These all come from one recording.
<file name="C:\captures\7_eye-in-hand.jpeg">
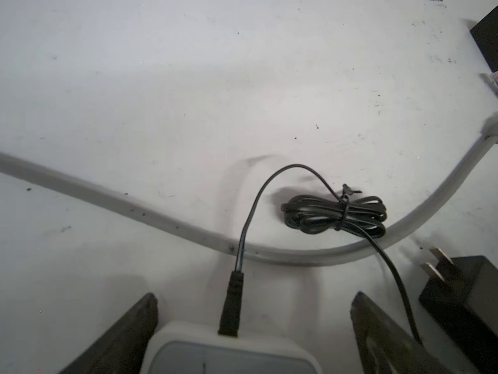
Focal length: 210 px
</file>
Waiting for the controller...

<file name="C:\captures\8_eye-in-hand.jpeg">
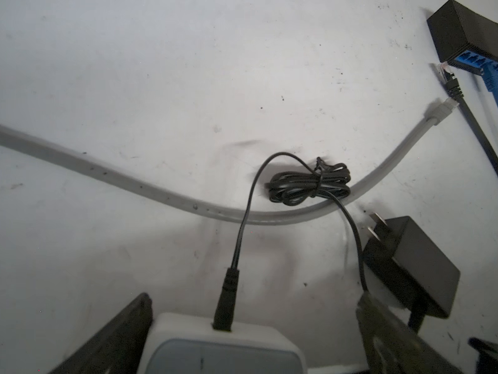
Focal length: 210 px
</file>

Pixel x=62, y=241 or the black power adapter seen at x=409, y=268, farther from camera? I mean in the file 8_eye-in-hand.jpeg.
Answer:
Looks like the black power adapter seen at x=409, y=268.
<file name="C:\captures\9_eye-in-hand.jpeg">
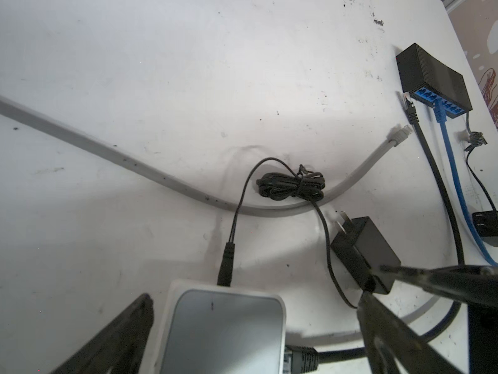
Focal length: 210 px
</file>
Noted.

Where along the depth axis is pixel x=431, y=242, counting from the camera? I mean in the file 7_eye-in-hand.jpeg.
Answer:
Roughly 0.134 m from the viewpoint.
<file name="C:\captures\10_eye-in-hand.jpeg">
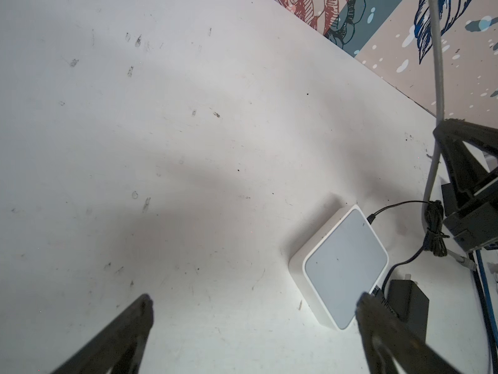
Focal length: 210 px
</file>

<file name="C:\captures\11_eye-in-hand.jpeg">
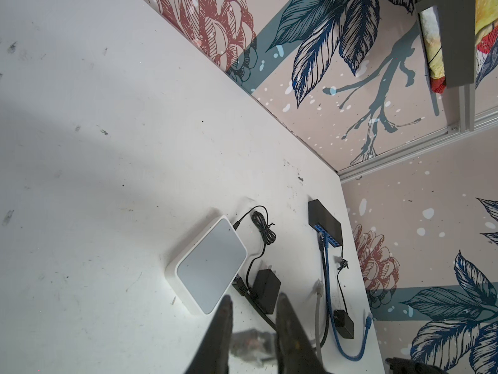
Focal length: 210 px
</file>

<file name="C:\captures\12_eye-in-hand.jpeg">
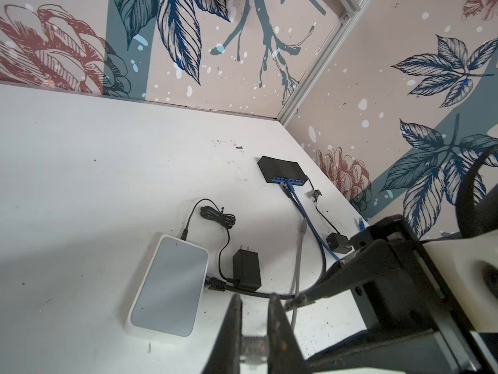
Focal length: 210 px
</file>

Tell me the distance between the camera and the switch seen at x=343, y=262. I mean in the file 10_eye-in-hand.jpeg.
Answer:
Roughly 0.206 m from the viewpoint.
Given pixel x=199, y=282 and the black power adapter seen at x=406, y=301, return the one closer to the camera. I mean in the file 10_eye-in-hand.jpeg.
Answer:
pixel x=199, y=282
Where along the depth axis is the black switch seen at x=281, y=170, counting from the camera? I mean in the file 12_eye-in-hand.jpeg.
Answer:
About 0.552 m.
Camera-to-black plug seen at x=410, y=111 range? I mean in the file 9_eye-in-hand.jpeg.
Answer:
About 0.293 m from the camera.
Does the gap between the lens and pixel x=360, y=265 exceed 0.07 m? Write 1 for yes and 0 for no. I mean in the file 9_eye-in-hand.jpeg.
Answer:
1
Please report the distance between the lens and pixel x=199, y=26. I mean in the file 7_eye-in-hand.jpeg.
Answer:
Its depth is about 0.160 m.
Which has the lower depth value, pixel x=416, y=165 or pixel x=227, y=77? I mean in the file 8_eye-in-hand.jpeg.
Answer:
Going with pixel x=227, y=77.
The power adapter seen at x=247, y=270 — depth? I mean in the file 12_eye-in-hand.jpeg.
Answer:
The power adapter seen at x=247, y=270 sits about 0.309 m away.
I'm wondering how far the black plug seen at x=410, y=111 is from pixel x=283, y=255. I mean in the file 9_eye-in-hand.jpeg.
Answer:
0.286 m
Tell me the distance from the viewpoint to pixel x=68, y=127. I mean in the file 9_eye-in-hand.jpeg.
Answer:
The camera is 0.125 m from pixel x=68, y=127.
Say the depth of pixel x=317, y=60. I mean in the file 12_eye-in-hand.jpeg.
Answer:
Approximately 0.771 m.
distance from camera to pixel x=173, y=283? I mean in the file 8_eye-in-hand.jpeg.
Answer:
The depth is 0.107 m.
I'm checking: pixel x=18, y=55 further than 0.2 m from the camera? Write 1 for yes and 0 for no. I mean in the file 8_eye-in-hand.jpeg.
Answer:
0
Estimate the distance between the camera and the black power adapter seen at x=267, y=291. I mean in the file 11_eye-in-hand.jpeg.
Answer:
Somewhere near 0.314 m.
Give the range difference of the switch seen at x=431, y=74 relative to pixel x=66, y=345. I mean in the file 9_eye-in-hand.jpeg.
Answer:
Just about 0.199 m.
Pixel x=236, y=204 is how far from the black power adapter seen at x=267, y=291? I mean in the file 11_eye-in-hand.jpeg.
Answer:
Around 0.136 m, point to point.
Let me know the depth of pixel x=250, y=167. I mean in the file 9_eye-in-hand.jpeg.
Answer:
The depth is 0.166 m.
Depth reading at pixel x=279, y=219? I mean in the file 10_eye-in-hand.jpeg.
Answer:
0.216 m.
